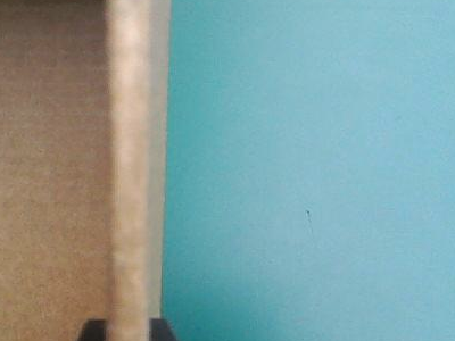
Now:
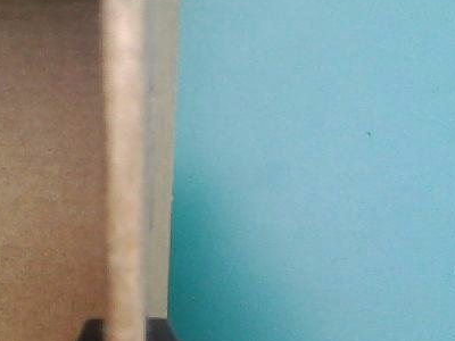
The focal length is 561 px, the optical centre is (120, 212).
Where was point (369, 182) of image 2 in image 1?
[305, 250]
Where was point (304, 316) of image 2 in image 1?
out of view
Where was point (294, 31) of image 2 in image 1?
[258, 136]
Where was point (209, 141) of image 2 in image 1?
[190, 212]
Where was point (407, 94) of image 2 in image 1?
[338, 187]
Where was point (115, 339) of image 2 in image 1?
moved
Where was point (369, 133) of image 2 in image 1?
[307, 213]
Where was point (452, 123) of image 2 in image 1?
[370, 210]
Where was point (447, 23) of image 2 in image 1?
[371, 136]
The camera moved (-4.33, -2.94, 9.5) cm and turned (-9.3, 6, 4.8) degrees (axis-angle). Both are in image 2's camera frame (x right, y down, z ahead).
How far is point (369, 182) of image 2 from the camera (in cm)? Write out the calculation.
In image 1: (305, 250)
Lens distortion: small
Corrected for the turn = (305, 250) rotated by (9.3, -6, -4.8) degrees = (241, 146)
Shift in x = 241 - 369 = -128 px
Pixels from centre = 241 - 120 = 121 px
Depth = (focal length · move right - pixels from centre · move ahead) / shift = (561 · (-4.33) - 121 · 9.5) / (-128) = (-2429.13 - 1149.5) / (-128) = -3578.63 / (-128) = 28.0 cm
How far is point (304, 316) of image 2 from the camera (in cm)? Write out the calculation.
In image 1: out of view, so can't triangulate
Depth by eye ≈ 28.2 cm
